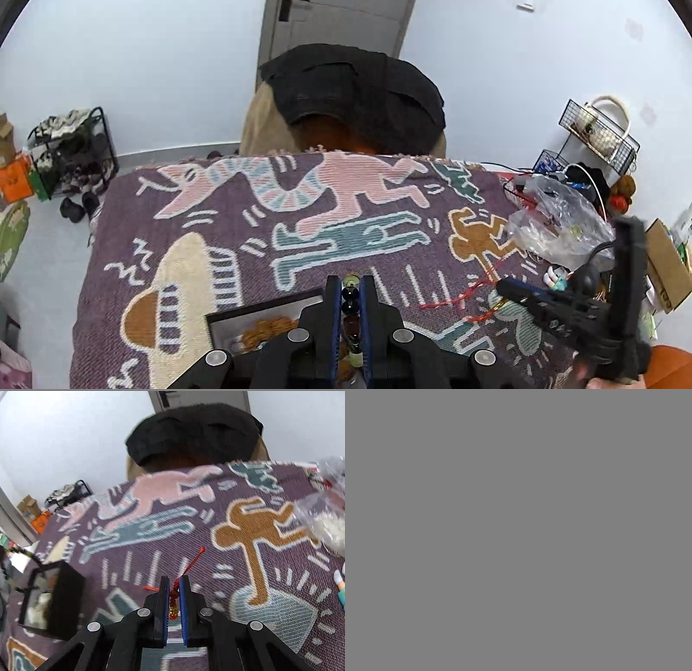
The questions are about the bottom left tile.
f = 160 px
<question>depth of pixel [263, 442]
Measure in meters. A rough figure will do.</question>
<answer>0.44m</answer>
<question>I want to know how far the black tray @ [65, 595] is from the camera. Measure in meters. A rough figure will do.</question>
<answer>0.18m</answer>
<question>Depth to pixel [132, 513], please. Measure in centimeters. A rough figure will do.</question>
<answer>33cm</answer>
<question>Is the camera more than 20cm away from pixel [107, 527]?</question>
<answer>Yes</answer>
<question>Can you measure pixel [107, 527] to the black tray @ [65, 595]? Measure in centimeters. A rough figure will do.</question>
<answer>17cm</answer>
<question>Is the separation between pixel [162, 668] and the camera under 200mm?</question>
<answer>Yes</answer>
